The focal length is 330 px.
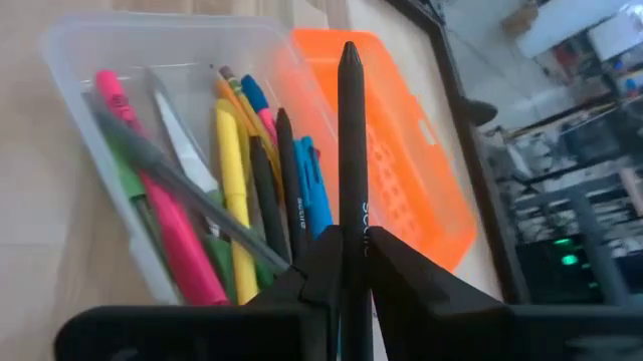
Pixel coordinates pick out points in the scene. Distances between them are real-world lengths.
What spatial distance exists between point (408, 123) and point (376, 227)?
9.19 inches

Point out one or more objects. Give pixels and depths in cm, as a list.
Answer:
- black pen [350,160]: 10.3 cm

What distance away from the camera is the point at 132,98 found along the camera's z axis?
0.567 ft

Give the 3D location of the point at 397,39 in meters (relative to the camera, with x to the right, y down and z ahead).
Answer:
(0.096, -0.188, 0.426)

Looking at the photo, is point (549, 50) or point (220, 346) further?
point (549, 50)

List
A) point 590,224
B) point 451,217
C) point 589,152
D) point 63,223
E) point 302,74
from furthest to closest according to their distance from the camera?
point 589,152 > point 590,224 > point 451,217 > point 302,74 > point 63,223

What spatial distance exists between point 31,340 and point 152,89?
127 mm

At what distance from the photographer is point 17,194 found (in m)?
0.130

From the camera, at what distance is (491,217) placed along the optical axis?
405mm

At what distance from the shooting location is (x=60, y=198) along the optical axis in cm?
13.8

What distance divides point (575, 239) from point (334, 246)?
2872 mm

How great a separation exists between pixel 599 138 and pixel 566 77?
1.233m

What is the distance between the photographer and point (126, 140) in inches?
5.71

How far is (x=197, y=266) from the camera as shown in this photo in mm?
143

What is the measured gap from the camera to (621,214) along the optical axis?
2.421 m

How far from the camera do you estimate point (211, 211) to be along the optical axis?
156 millimetres

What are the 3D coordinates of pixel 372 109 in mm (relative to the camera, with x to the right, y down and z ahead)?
(47, -70, 315)

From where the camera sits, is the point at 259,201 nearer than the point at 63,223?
No
